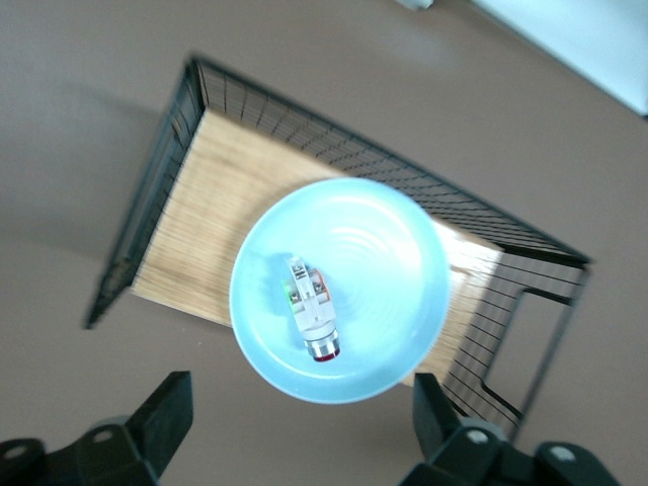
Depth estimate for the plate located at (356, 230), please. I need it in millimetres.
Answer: 321 mm from the camera.
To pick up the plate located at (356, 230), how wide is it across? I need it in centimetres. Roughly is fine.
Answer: Probably around 18 cm.
